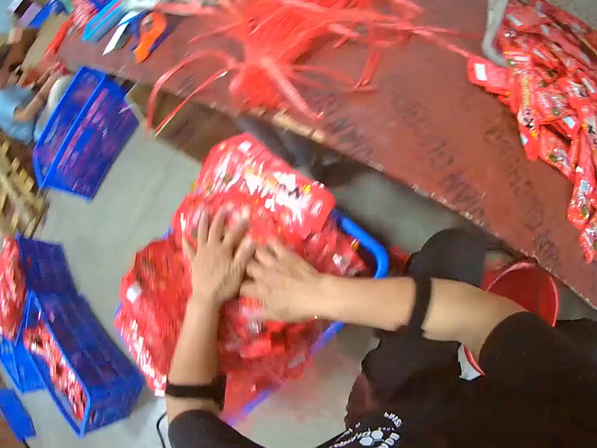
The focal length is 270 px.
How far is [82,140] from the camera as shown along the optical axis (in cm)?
92.3

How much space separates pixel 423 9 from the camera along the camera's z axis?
42.4cm

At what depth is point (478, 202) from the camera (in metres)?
0.361

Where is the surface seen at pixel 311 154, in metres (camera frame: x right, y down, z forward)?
(0.038, -0.197, 0.757)

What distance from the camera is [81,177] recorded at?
100.7cm

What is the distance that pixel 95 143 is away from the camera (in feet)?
3.232

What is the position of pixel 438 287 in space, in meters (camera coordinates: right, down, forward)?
(0.151, 0.071, 0.259)

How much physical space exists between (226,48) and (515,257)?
0.732 meters

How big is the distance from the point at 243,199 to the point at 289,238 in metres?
0.106

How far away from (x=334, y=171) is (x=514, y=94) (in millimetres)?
554

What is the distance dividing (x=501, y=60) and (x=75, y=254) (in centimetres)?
183.6

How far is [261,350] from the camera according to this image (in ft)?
1.257

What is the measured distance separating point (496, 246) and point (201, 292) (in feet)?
1.500

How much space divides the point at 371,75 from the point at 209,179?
0.361 meters

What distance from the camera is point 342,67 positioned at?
1.483 feet

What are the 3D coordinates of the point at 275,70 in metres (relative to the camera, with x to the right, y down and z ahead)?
(-0.037, -0.254, 0.395)

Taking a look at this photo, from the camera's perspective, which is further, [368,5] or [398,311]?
[368,5]

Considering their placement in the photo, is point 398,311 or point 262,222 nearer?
point 398,311

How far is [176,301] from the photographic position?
39.3 centimetres

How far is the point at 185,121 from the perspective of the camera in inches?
28.96
